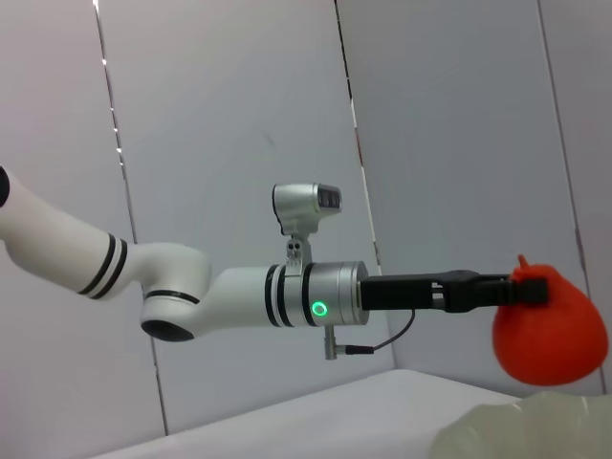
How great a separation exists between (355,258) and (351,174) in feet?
0.486

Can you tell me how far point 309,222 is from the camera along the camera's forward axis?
0.550 metres

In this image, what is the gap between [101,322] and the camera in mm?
828

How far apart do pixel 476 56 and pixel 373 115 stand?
24.0cm

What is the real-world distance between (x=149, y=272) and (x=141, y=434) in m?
0.389

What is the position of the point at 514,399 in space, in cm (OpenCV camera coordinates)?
(27.1, 22.6, 78.4)

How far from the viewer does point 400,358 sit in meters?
1.022

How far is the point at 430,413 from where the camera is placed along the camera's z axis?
30.30 inches

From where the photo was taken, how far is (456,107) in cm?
81.8

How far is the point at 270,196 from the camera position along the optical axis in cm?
94.9

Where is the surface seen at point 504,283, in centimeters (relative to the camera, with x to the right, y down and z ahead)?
(16.7, 4.6, 50.6)

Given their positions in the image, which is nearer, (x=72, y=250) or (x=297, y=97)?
(x=72, y=250)

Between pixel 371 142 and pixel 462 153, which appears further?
pixel 371 142

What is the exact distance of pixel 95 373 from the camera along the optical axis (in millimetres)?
820

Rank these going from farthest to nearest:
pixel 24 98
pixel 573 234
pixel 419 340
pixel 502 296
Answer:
pixel 419 340 > pixel 24 98 > pixel 573 234 > pixel 502 296

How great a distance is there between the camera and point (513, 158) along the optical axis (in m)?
0.745

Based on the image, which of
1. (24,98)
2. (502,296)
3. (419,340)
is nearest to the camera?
(502,296)

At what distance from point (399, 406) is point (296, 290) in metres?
0.368

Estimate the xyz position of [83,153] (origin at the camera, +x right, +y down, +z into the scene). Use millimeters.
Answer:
(-325, -110, 828)

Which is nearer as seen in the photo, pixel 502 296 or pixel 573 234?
pixel 502 296

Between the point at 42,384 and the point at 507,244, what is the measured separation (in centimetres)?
65.3

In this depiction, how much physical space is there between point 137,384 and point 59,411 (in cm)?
10.5

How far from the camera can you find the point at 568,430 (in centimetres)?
55.4
